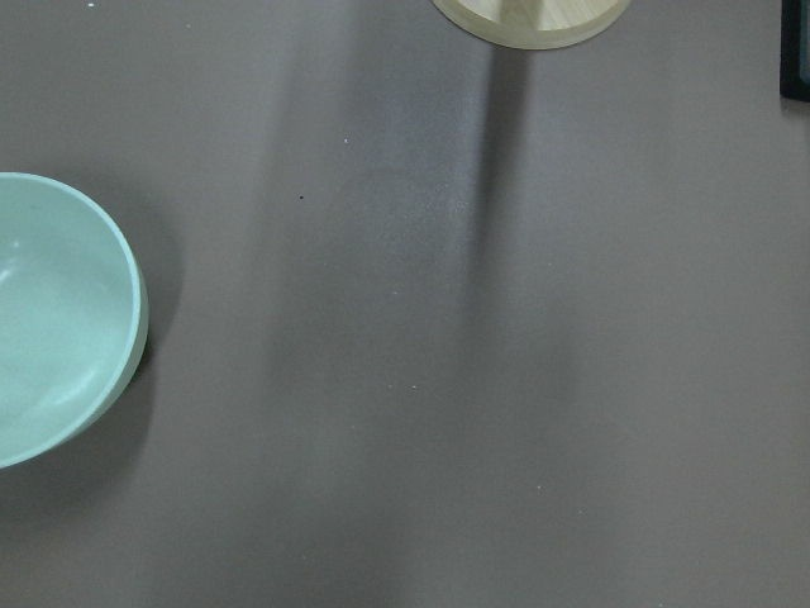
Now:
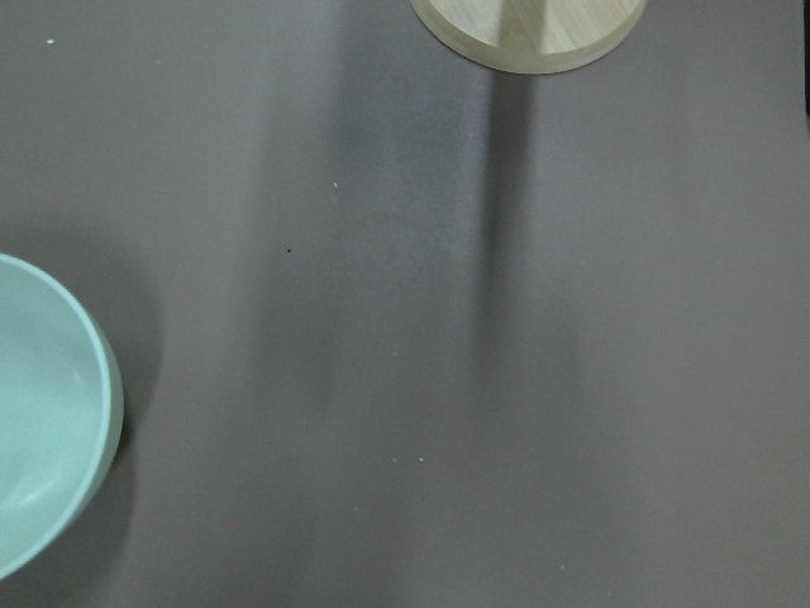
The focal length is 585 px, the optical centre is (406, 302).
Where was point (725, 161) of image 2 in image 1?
[704, 134]
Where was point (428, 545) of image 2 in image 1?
[417, 464]
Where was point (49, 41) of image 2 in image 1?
[90, 4]
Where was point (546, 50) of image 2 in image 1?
[542, 27]
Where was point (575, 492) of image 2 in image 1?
[553, 422]
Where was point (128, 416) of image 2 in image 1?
[150, 338]
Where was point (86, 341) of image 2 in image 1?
[117, 265]
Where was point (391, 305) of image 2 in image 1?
[392, 250]
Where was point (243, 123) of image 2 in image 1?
[264, 83]
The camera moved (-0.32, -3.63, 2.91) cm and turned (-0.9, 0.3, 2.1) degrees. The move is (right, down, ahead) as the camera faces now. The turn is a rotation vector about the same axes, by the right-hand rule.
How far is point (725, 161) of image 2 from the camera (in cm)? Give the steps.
In image 1: (704, 134)
Lens distortion: small
With the camera's turn undone = (704, 134) rotated by (0.9, -0.3, -2.1) degrees = (695, 114)
Shift in y = 114 - 161 = -47 px
Pixels from centre = 114 - 302 = -188 px
Depth = (focal length * move down - pixels from centre * move ahead) / shift = (585 * (-3.63) - (-188) * 2.91) / (-47) = (-2123.55 - (-547.08)) / (-47) = -1576.47 / (-47) = 33.5 cm
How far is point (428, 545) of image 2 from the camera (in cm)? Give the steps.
In image 1: (417, 464)
Lens distortion: small
With the camera's turn undone = (417, 464) rotated by (0.9, -0.3, -2.1) degrees = (420, 454)
Shift in y = 454 - 545 = -91 px
Pixels from centre = 454 - 302 = 152 px
Depth = (focal length * move down - pixels from centre * move ahead) / shift = (585 * (-3.63) - 152 * 2.91) / (-91) = (-2123.55 - 442.32) / (-91) = -2565.87 / (-91) = 28.2 cm
